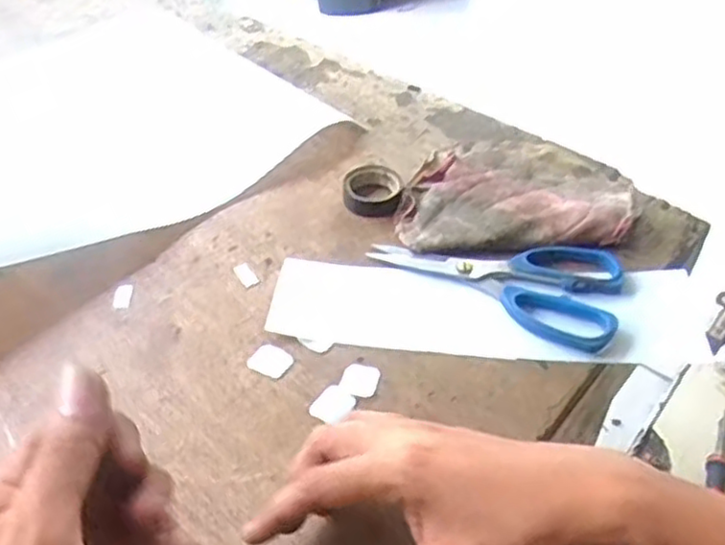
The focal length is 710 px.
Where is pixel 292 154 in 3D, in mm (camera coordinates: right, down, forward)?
(-62, -104, 626)

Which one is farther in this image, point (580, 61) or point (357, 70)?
point (580, 61)

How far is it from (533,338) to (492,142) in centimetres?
22.8

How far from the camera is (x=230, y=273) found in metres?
0.518

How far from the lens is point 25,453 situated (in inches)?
10.11

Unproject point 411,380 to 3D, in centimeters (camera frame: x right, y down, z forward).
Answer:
(3.1, 6.8, 45.0)

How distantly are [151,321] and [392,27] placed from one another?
1.902 meters

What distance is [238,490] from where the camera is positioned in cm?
39.4

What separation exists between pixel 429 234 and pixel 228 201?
0.167m

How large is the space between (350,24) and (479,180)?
1.853 metres

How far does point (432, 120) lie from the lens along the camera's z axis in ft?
2.194

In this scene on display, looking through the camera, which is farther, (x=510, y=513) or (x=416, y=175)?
(x=416, y=175)

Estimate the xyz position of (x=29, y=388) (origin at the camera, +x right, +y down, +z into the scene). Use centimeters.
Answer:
(-20.8, 7.2, 44.4)

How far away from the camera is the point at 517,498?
0.311 metres

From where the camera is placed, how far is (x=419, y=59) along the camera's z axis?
215.8 centimetres

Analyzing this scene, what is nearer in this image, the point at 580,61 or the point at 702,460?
the point at 702,460

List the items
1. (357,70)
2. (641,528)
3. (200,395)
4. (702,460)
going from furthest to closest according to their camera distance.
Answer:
(702,460) → (357,70) → (200,395) → (641,528)

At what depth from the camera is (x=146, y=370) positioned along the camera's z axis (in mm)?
454

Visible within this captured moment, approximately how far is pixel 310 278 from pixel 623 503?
0.882 feet

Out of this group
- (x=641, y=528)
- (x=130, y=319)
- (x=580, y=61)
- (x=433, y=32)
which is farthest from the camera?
(x=433, y=32)

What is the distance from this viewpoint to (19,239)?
1.727 ft

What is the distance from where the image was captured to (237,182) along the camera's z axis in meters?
0.592

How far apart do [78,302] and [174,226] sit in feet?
0.312
